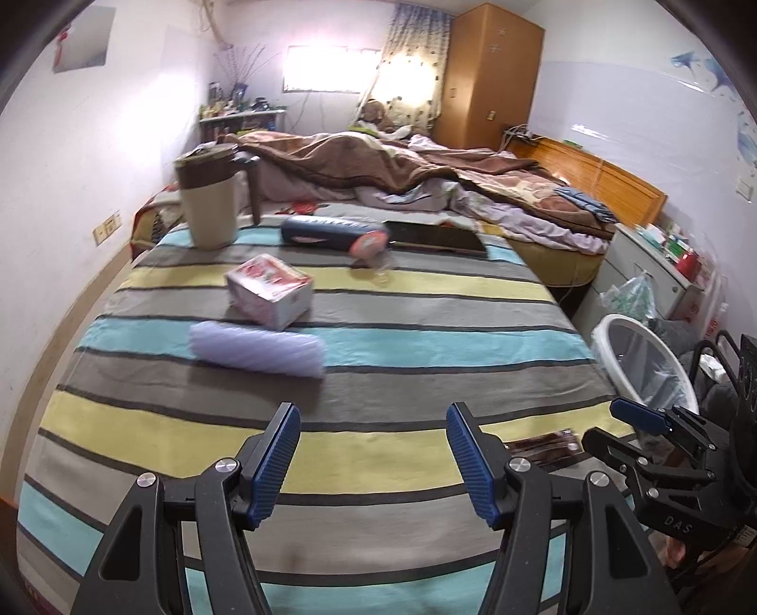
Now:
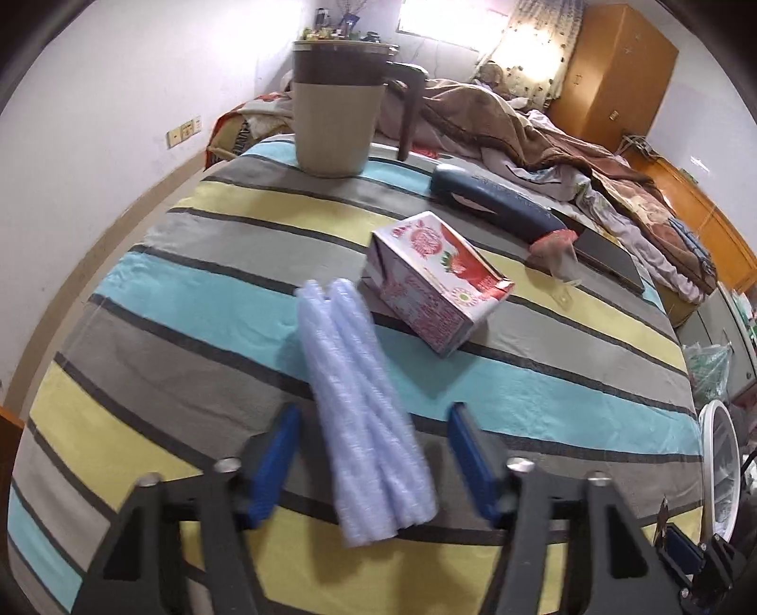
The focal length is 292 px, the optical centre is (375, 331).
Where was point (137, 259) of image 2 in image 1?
[102, 322]
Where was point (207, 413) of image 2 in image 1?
[151, 385]
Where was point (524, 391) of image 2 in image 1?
[337, 340]
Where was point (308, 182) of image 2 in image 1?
[200, 256]
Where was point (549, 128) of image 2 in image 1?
[429, 148]
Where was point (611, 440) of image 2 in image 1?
[434, 360]
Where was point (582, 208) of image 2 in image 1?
[458, 210]
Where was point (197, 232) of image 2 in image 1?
[135, 300]
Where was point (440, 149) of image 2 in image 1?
[318, 200]
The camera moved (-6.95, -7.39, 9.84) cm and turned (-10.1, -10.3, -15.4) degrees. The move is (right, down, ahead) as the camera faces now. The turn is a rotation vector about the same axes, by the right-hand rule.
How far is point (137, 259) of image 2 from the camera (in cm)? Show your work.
In image 1: (102, 322)
Lens distortion: too large to triangulate
Estimated depth ≈ 15.4 cm
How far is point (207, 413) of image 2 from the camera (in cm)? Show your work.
In image 1: (151, 385)
Lens distortion: too large to triangulate
Estimated depth ≈ 11.4 cm
